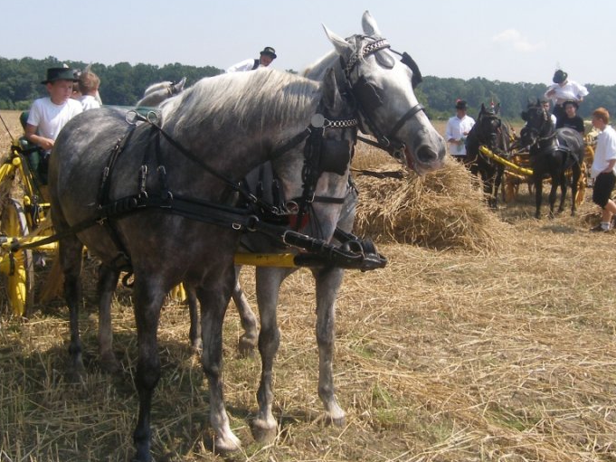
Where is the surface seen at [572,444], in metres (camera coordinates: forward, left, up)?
(3.67, -1.52, -1.23)

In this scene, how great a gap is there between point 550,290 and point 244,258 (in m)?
4.45

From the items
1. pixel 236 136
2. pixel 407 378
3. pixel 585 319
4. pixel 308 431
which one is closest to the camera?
pixel 236 136

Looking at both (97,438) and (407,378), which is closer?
(97,438)

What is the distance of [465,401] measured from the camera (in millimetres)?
4144

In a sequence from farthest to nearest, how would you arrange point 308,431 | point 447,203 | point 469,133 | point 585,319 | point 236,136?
point 469,133 > point 447,203 > point 585,319 > point 308,431 > point 236,136

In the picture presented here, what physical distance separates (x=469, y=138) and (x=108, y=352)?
1027 cm

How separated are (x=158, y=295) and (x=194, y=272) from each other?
0.71 feet

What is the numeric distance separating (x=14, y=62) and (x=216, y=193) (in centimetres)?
1526

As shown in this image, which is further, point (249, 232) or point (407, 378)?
point (407, 378)

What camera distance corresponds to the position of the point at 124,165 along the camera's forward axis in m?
3.33

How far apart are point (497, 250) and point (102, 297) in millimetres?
5908

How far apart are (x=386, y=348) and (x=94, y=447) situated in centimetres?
246

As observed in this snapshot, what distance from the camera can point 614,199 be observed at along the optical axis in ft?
38.1

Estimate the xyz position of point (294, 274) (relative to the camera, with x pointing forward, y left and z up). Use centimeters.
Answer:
(733, 16, -51)

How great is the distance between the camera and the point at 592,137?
14.7 meters

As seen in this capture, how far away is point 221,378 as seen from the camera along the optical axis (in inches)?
140

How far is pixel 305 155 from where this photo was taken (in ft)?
9.89

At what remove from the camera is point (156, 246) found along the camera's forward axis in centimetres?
308

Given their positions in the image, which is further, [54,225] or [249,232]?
[54,225]

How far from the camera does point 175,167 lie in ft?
10.3

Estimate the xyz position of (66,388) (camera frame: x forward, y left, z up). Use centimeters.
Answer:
(421, 163, -107)

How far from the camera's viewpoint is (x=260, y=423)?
3.66 meters
